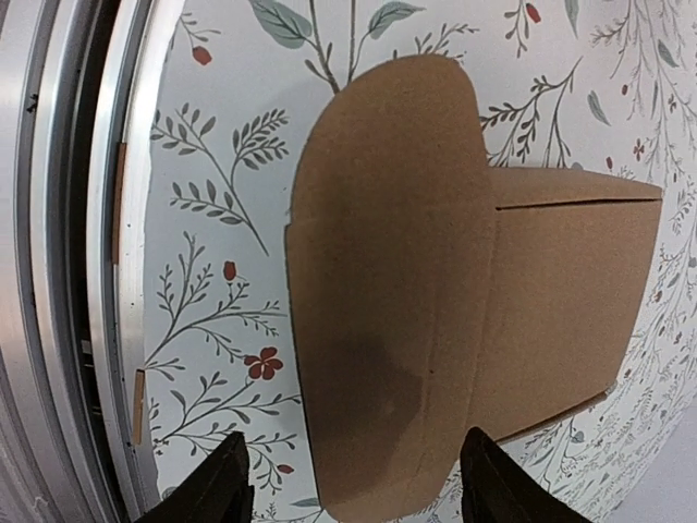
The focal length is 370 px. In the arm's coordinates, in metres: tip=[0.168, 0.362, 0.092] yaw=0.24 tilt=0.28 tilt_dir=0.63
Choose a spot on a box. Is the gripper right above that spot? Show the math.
Box: pixel (465, 293)
Where the gripper would land: (343, 421)
Error right in the picture: about 0.038 m
Error up in the picture: about 0.036 m
Picture right, in the arm's axes = (cos(yaw), sin(yaw)) = (cos(0.24), sin(0.24)) = (0.971, 0.238)
Picture up, in the arm's axes = (-sin(yaw), cos(yaw)) = (-0.238, 0.971)
Move = error right * picture right + error up * picture up = 0.038 * (0.971, 0.238) + 0.036 * (-0.238, 0.971) = (0.028, 0.044) m
Target = tip + move = (0.168, 0.362) + (0.028, 0.044) = (0.196, 0.406) m
Distance to move = sqrt(0.028^2 + 0.044^2) = 0.052 m
Lined up (within 0.02 m)? 0.052 >= 0.02, so no
